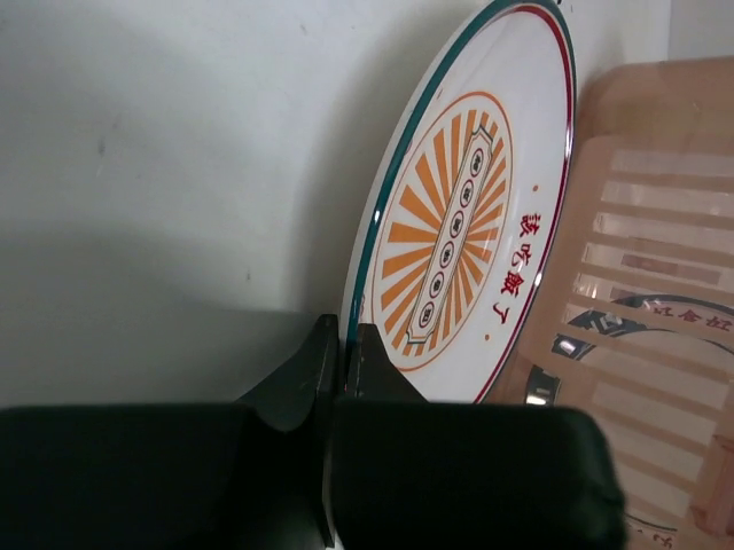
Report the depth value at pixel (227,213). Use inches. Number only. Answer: 4.2
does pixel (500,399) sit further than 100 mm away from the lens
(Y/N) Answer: Y.
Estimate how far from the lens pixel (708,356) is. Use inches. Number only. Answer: 10.1
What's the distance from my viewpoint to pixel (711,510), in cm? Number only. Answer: 22.7
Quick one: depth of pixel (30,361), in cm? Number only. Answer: 8.1
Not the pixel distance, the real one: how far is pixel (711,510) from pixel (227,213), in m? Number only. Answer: 0.274
